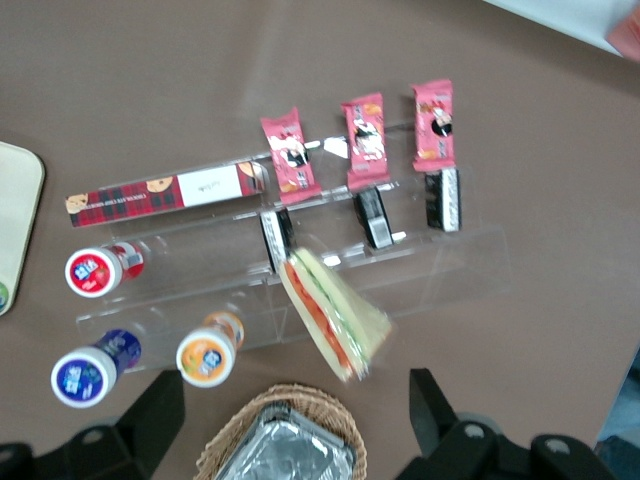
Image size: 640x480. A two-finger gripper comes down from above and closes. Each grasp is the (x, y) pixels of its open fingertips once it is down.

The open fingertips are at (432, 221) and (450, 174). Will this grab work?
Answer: No

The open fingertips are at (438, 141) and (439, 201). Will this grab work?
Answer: No

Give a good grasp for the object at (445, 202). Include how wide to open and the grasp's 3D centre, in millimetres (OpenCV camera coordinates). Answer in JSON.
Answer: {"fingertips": [[422, 209], [462, 204]], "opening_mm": 51, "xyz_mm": [148, -43, 483]}

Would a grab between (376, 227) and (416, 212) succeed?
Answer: No

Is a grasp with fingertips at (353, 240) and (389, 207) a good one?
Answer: Yes

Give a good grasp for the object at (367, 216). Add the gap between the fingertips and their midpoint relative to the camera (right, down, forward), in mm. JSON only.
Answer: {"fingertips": [[352, 231], [392, 217]], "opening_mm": 53, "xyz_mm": [60, -21, 483]}

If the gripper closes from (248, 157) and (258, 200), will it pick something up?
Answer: No

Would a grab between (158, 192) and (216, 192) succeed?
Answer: No

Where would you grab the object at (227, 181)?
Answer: [[165, 171], [176, 219]]

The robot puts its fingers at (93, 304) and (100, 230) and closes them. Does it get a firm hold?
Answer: Yes

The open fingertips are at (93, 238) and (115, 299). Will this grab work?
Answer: Yes

